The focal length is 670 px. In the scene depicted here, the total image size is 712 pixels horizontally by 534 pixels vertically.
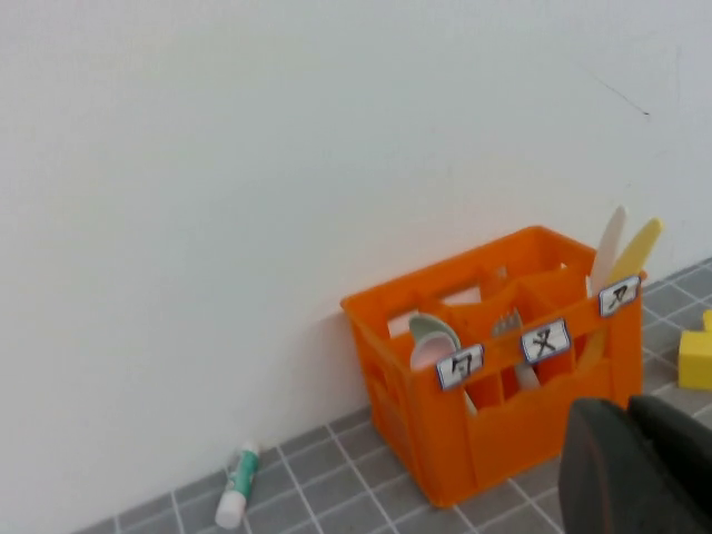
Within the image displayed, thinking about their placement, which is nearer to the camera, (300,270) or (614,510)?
(614,510)

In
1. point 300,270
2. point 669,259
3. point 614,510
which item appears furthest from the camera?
point 669,259

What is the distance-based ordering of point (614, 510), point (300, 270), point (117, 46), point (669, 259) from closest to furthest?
1. point (614, 510)
2. point (117, 46)
3. point (300, 270)
4. point (669, 259)

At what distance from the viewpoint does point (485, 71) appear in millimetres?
561

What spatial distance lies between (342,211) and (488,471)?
232mm

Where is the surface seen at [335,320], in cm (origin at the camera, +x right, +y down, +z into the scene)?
(-1.5, 3.9, 58.8)

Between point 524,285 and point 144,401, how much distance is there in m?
0.317

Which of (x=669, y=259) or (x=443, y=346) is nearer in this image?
(x=443, y=346)

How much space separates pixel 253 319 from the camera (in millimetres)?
556

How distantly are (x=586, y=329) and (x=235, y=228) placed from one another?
0.899 feet

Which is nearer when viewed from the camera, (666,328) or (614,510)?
(614,510)

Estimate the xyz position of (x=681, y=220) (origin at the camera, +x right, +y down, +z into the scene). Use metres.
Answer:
(0.353, -0.059, 0.727)

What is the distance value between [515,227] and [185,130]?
317 millimetres

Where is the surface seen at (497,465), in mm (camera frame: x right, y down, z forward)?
(108, 141, 501)

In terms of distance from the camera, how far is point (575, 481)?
0.344ft

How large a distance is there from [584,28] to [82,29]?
406 mm

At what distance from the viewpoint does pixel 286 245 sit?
544 millimetres

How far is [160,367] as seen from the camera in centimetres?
53.7

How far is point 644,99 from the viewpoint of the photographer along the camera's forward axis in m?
0.643

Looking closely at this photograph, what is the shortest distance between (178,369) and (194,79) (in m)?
0.227

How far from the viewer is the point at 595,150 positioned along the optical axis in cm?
63.9

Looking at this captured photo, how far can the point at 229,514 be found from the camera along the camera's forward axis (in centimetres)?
51.1

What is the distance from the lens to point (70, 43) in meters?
0.440
